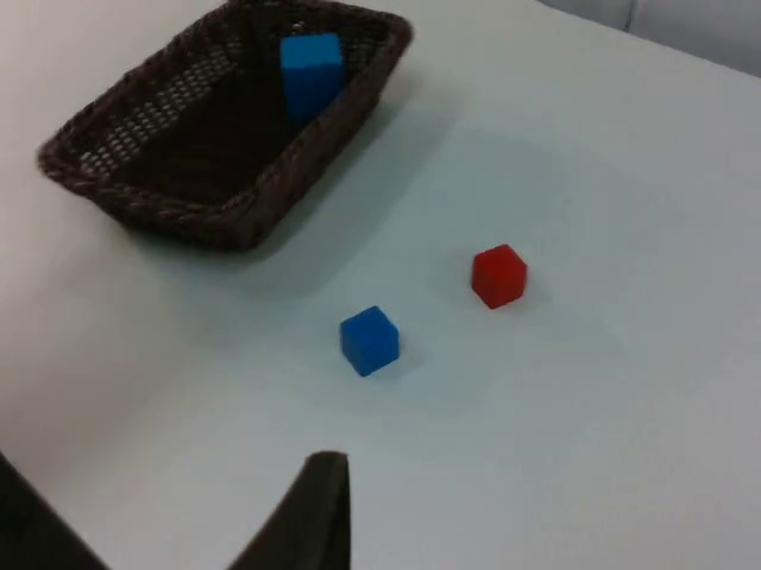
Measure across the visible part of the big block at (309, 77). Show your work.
Physical size ~ 5.1 cm
Endpoints: (283, 81), (344, 72)
Size in pixels = sqrt((344 - 283)**2 + (81 - 72)**2) = 62 px
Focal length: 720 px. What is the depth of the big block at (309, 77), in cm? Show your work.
Depth = focal length * physical size / size in pixels = 720 * 5.1 / 62 = 59.2 cm
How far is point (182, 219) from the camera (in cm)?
48.0
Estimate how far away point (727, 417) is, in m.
0.44
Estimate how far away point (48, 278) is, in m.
0.54
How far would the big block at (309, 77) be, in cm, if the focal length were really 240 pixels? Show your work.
Depth = focal length * physical size / size in pixels = 240 * 5.1 / 62 = 19.7 cm
